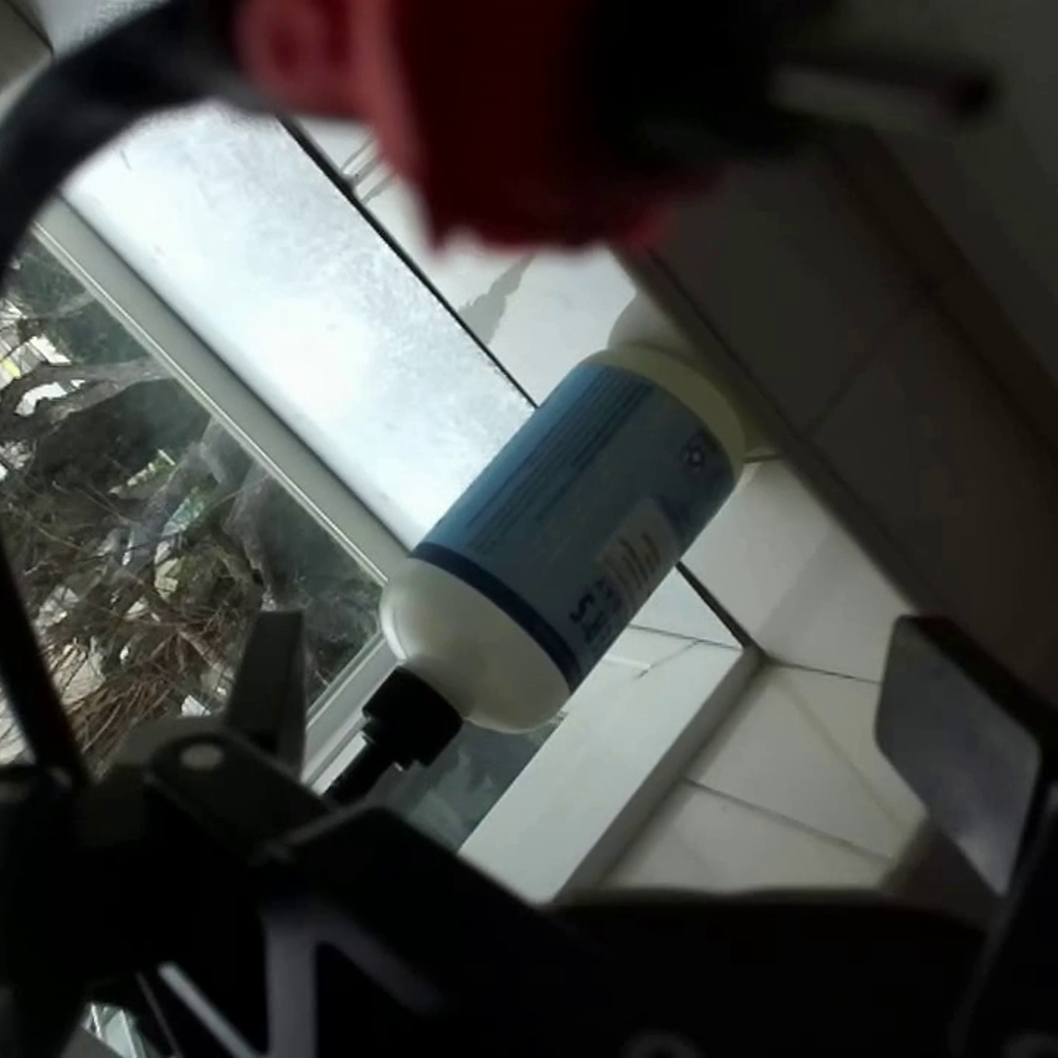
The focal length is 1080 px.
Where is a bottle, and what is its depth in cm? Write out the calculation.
Position in the image: (544, 560)
Edge pixels: (436, 691), (697, 372)
Apparent size = √((697 - 436)² + (691 - 372)²) = 412 px
True size ≈ 12.8 cm
Distance from the camera = focal length × true size / apparent size = 1080 × 12.8 / 412 = 33.6 cm
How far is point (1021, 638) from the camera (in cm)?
37.4
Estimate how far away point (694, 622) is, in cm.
49.3
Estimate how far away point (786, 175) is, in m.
0.343
